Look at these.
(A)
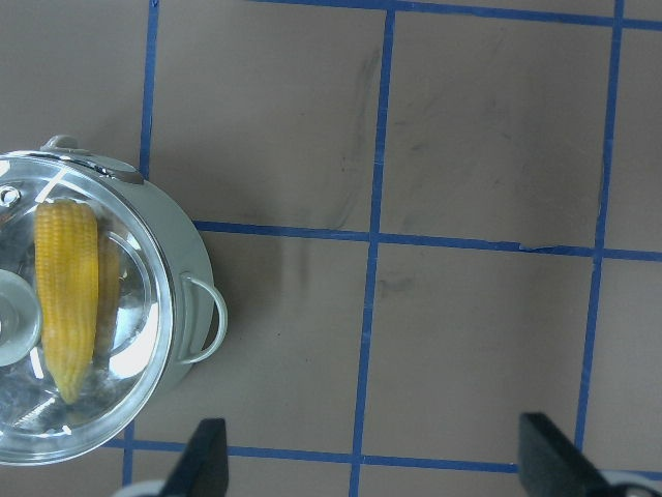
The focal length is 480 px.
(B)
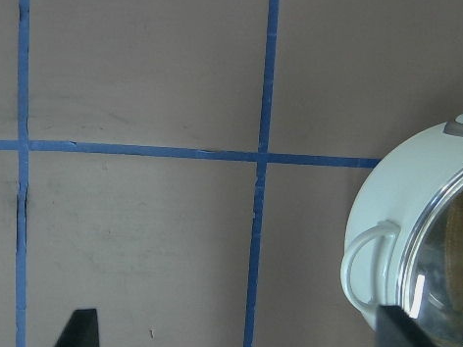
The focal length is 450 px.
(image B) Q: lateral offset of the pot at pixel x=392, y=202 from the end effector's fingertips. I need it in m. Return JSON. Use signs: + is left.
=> {"left_m": -0.145}
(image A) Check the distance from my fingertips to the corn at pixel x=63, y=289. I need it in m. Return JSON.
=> {"result_m": 0.336}
